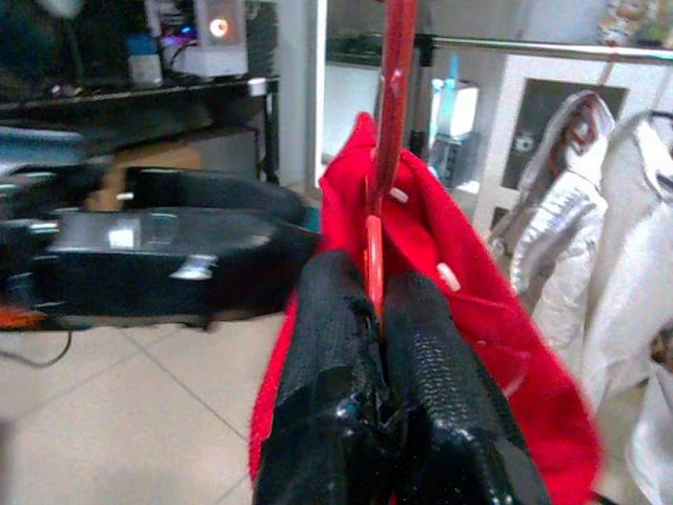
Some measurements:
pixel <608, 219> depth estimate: 25 in
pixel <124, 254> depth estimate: 4 in
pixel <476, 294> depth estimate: 5 in
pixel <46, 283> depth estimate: 4 in
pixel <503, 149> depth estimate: 47 in
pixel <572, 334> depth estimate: 24 in
